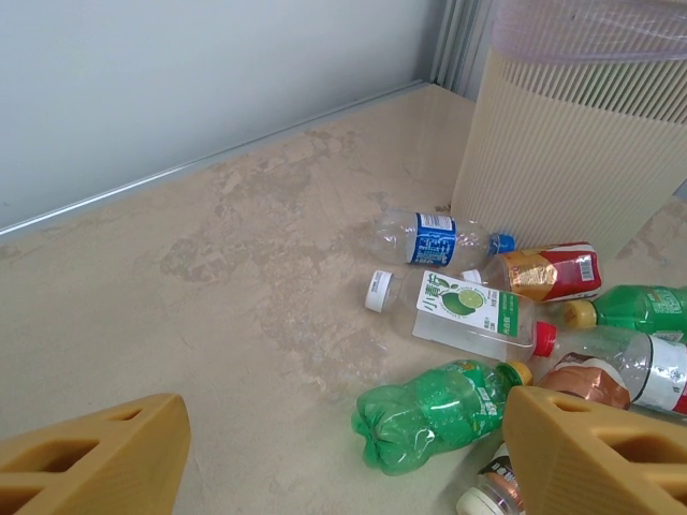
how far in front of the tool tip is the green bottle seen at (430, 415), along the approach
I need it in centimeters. about 14.8 cm
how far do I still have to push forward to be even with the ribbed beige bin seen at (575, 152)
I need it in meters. about 0.330 m
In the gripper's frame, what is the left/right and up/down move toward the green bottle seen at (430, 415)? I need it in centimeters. right 6.3 cm / down 16.2 cm
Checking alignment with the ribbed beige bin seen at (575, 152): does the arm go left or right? right
